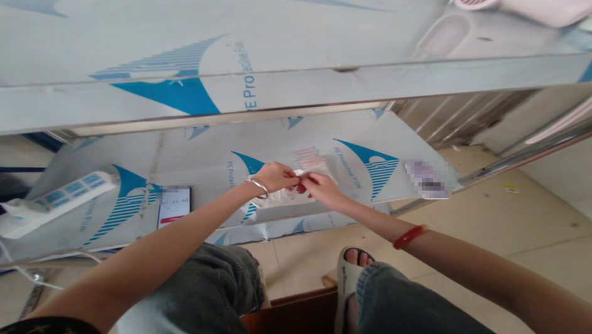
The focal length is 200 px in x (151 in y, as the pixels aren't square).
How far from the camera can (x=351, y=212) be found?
0.332 metres

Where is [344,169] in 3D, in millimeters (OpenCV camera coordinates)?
(147, 12, 618)

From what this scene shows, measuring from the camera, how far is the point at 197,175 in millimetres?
566

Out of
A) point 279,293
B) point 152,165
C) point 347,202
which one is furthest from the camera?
point 279,293

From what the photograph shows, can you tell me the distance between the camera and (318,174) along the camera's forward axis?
0.401 meters

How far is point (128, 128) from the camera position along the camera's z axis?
2.183 feet

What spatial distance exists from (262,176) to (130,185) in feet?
1.456

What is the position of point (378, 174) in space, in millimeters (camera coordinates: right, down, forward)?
(245, 31, 614)

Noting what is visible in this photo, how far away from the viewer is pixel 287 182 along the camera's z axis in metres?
0.355

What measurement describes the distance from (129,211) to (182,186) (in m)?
0.142

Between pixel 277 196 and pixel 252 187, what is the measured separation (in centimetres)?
24.0

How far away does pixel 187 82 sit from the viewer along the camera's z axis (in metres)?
0.111

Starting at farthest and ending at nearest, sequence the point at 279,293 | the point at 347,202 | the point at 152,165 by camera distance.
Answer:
the point at 279,293
the point at 152,165
the point at 347,202

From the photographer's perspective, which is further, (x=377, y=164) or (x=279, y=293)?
(x=279, y=293)

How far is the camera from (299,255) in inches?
35.01

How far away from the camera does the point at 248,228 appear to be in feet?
2.864

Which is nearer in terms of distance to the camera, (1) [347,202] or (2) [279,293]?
(1) [347,202]

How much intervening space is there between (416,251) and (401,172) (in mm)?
402

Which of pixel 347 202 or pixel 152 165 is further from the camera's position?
pixel 152 165

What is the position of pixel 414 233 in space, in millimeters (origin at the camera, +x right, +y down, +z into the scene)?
(159, 119, 282)

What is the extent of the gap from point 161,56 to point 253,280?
0.605 metres

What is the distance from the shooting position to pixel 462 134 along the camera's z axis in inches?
56.50

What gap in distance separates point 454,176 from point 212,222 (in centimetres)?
67.4
